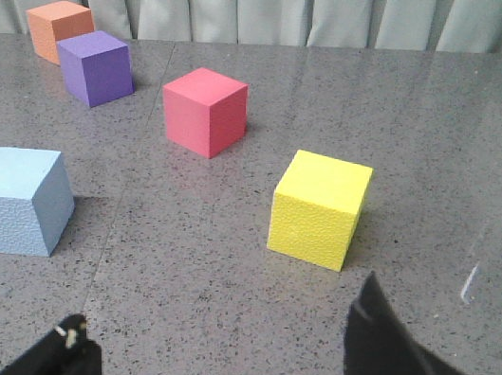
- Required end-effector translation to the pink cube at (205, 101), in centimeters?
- left 1.0 cm, up 1.8 cm, forward 35.2 cm
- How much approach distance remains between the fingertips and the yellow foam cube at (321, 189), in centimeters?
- 22.8 cm
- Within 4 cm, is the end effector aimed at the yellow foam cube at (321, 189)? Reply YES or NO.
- NO
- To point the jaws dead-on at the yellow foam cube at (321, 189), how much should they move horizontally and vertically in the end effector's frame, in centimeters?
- right 7.6 cm, down 3.1 cm
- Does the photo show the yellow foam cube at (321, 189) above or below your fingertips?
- above
